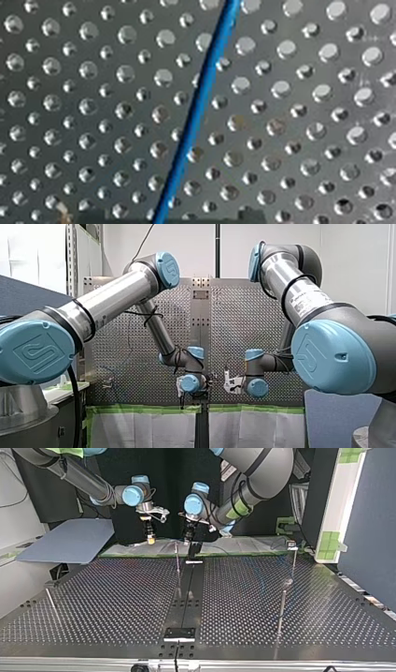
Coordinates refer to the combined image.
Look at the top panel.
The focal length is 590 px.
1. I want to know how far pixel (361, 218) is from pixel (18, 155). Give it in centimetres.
Estimated: 19.0 cm.
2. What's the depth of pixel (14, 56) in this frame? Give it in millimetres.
Around 314 mm.
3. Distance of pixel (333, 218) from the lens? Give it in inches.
Its depth is about 12.6 in.
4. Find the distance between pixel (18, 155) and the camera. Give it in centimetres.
Maybe 32.9 cm.
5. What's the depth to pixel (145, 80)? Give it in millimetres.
I'd estimate 309 mm.
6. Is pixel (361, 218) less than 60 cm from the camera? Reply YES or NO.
YES
